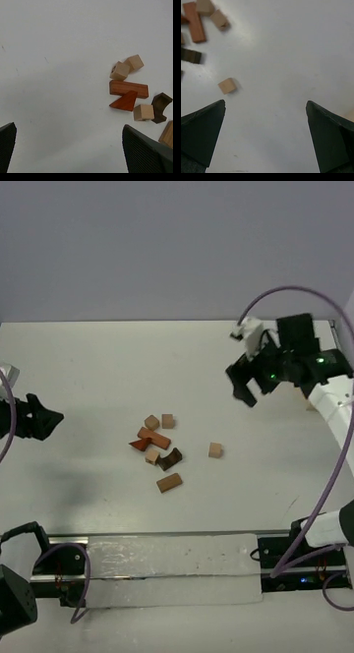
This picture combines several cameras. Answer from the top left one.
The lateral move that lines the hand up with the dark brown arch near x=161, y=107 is 0.196 m right.
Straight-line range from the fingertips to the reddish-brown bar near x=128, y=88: 0.293 m.
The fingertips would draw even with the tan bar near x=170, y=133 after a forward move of 0.133 m.
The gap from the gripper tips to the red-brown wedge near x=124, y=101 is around 0.257 m.
